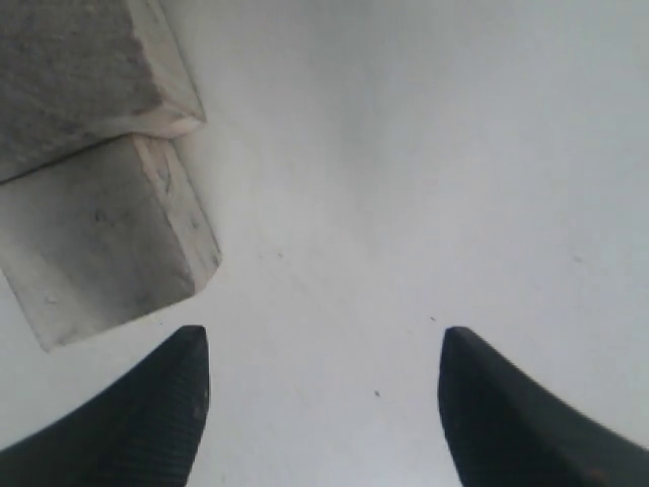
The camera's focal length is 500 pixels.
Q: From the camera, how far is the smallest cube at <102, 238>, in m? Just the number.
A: 0.105
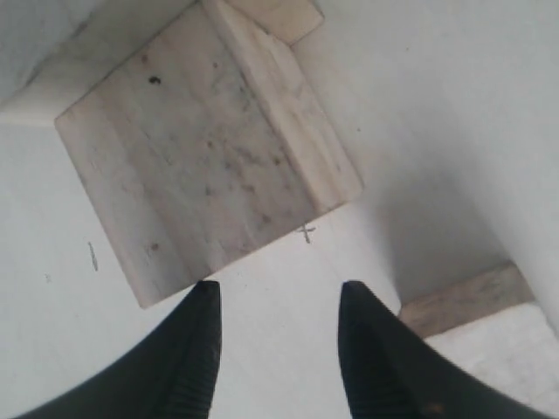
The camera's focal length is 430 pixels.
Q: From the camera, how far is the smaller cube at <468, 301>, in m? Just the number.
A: 0.144
